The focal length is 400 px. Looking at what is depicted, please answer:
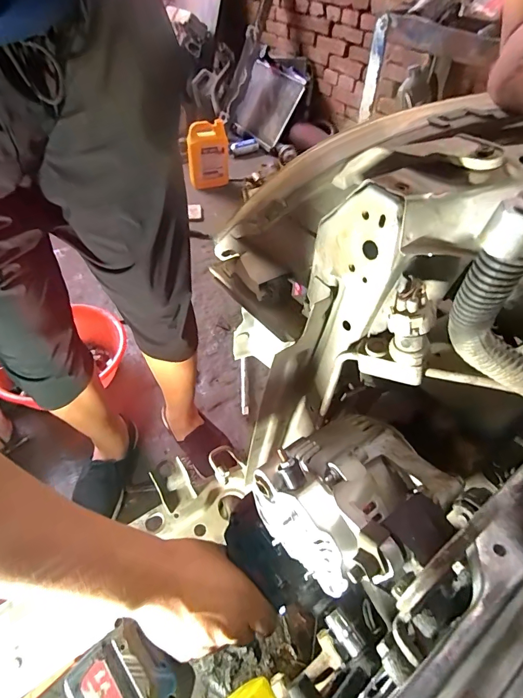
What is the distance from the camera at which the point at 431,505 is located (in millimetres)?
275

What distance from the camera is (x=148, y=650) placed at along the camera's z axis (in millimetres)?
364

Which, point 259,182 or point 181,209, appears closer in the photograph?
point 181,209

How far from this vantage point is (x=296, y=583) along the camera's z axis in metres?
0.390

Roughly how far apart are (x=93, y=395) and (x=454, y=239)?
0.723 meters

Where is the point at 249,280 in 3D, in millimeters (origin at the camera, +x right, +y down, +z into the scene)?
(-12, -68, 394)

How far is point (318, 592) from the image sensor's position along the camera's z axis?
1.266ft

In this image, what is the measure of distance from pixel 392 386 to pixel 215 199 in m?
1.823

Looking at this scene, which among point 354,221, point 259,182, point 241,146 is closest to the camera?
point 354,221

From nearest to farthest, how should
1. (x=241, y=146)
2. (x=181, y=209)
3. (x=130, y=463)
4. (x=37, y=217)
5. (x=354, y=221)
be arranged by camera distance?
(x=354, y=221) < (x=37, y=217) < (x=181, y=209) < (x=130, y=463) < (x=241, y=146)

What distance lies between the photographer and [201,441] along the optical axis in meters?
1.007

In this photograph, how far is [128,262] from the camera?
59.2cm

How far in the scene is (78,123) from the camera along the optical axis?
18.35 inches

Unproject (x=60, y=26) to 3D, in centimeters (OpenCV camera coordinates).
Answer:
(-20.4, -32.7, 40.3)

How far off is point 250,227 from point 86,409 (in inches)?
22.73

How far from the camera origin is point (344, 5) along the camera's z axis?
6.209 feet

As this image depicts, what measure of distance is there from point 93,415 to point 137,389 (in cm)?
33.2

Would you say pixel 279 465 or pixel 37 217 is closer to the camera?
pixel 279 465

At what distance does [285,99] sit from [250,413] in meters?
1.984

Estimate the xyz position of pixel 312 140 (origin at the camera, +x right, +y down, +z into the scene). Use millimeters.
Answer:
(288, -1170, 2233)

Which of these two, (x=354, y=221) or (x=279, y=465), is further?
(x=279, y=465)

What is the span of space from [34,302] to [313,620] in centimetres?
77.4

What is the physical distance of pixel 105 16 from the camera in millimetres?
422
